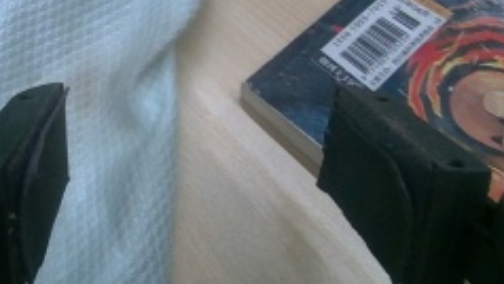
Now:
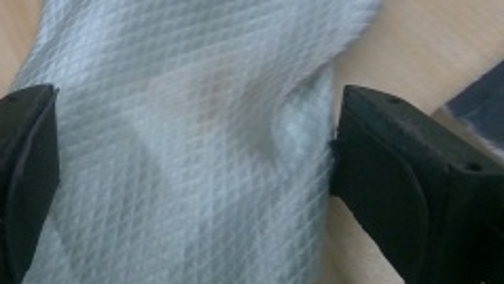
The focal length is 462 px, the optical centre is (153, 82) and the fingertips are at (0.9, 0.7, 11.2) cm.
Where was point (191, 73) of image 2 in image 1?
[66, 74]
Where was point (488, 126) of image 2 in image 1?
[275, 93]
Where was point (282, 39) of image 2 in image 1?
[132, 36]
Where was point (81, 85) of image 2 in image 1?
out of view
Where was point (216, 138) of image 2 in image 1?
[92, 121]
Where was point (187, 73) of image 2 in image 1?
[62, 74]
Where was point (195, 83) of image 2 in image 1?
[70, 82]
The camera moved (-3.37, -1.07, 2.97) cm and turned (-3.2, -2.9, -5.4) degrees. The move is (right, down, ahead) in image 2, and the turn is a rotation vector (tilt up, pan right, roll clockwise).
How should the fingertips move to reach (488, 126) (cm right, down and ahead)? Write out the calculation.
Same point in image 1: (275, 93)
Lens distortion: small
With the camera's turn undone = (275, 93) rotated by (3.2, 2.9, 5.4) degrees = (300, 80)
Disparity in x = 300 - 488 = -188 px
Pixels from centre = 300 - 153 = 147 px
Depth = (focal length · move right - pixels from centre · move ahead) / disparity = (462 · (-3.37) - 147 · 2.97) / (-188) = (-1556.94 - 436.59) / (-188) = -1993.53 / (-188) = 10.6 cm
Right of the camera = (x - centre x) · depth / focal length = (488 - 153) · 10.6 / 462 = 7.7 cm
Down from the camera = (y - centre y) · depth / focal length = (126 - 82) · 10.6 / 462 = 1.0 cm
Offset = (right, down, depth) - fingertips = (7.7, 1.0, 10.6) - (0.9, 0.7, 11.2) = (6.8, 0.3, -0.6) cm
Between the fingers? no
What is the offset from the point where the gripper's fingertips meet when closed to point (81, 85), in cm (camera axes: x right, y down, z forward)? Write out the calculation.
Same point in image 1: out of view, so can't triangulate
Estimated depth ≈ 11.7 cm
Right of the camera = (x - centre x) · depth / focal length = (81 - 153) · 11.7 / 462 = -1.8 cm
Down from the camera = (y - centre y) · depth / focal length = (85 - 82) · 11.7 / 462 = 0.1 cm
Offset = (right, down, depth) - fingertips = (-1.8, 0.1, 11.7) - (0.9, 0.7, 11.2) = (-2.7, -0.6, 0.5) cm
Between the fingers? maybe
